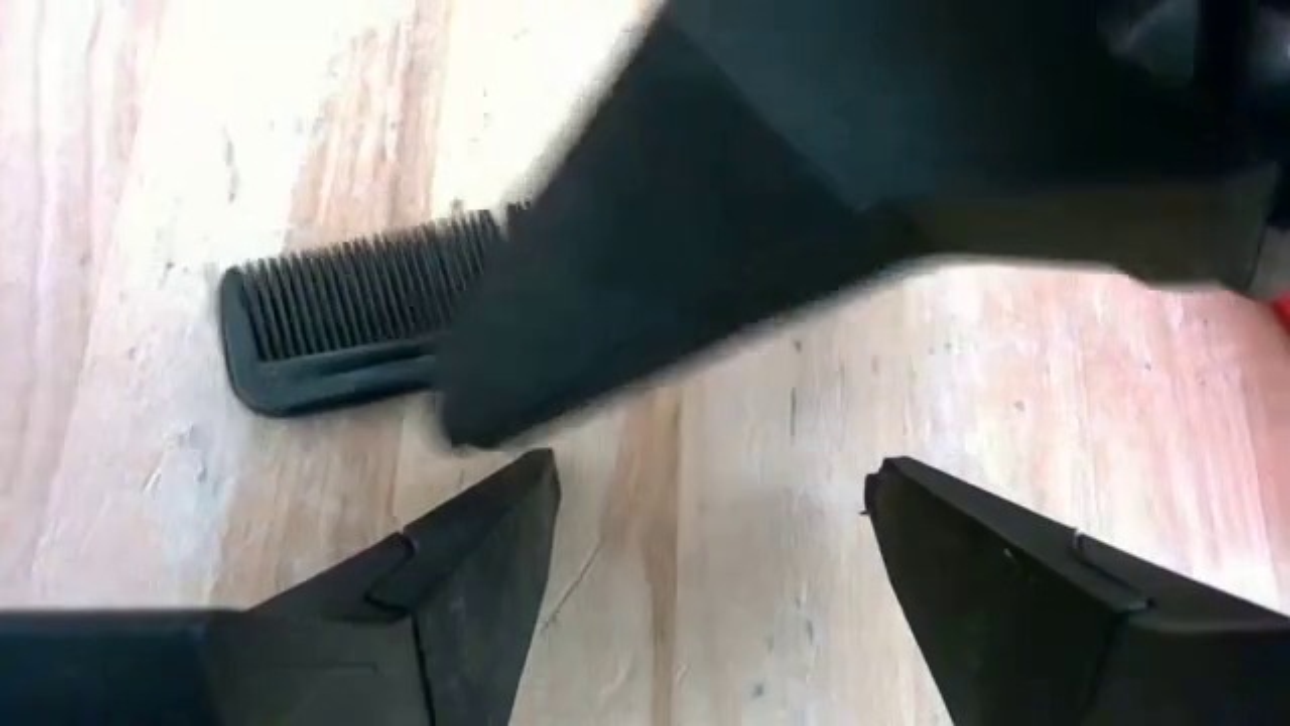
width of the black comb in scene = 0.04 m
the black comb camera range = 0.10 m
